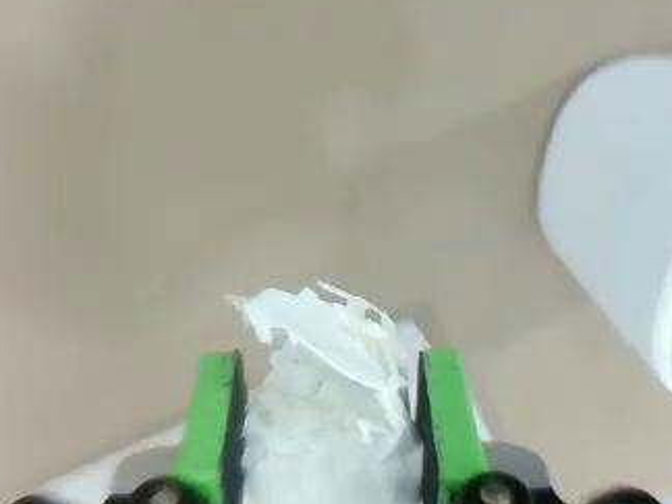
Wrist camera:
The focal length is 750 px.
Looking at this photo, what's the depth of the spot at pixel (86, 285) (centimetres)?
approximately 38.4cm
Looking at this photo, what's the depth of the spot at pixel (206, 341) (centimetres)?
approximately 41.0cm
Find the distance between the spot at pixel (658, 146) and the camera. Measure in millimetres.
approximately 297mm
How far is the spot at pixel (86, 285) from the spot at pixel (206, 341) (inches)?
approximately 2.9in
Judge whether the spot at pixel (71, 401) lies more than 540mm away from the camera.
no
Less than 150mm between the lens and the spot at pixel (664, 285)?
no
